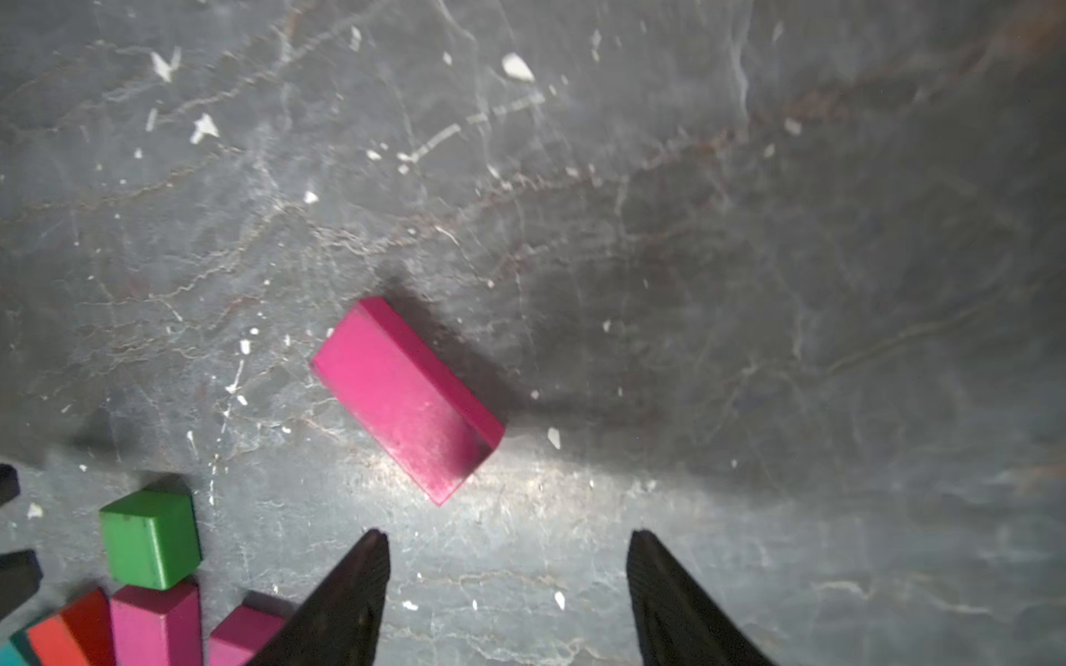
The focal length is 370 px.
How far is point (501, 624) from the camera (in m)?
0.14
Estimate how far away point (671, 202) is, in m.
0.10
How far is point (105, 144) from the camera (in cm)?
13.8
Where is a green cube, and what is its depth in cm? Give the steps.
Pixel: (149, 536)
Endpoints: (140, 488), (165, 590)
Size in the image = √((165 - 140)² + (590 - 488)²) = 105 px
Physical size ≈ 4.1 cm
Distance from the camera = focal length · physical size / size in the image = 370 · 4.1 / 105 = 14.4 cm
